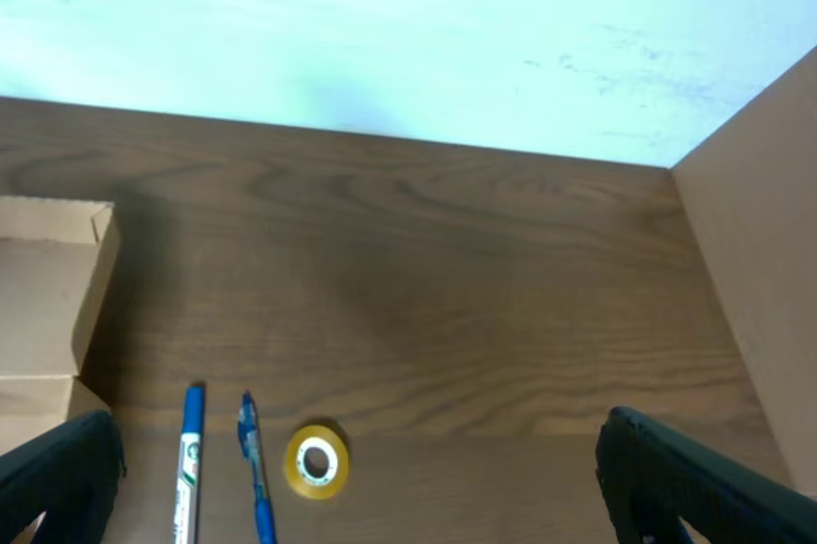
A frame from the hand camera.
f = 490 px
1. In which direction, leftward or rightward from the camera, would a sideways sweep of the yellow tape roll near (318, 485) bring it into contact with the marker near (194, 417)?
leftward
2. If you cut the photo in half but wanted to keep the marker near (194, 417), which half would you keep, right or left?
left
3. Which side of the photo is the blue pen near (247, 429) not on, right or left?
right
